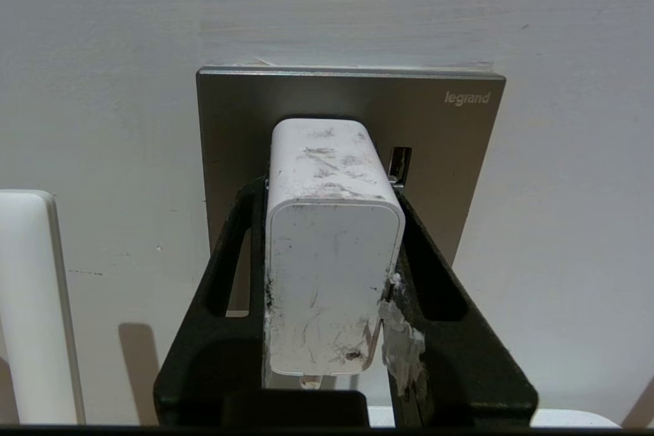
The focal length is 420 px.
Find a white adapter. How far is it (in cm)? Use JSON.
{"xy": [333, 257], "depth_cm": 9.3}
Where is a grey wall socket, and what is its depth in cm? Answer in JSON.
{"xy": [448, 142], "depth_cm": 12.8}
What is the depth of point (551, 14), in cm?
12.1
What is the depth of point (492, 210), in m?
0.15
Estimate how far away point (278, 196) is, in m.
0.09
